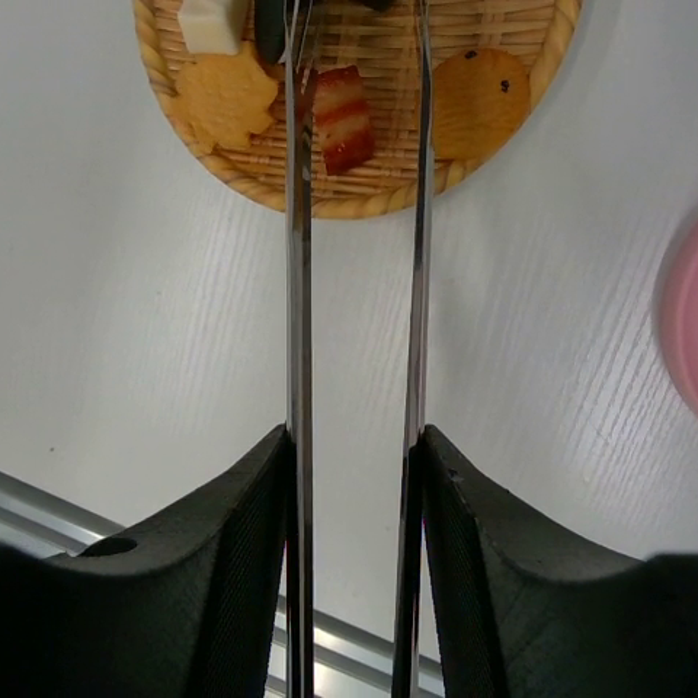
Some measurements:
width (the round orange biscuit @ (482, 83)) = 3.4 centimetres
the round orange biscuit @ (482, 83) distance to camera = 20.1 centimetres
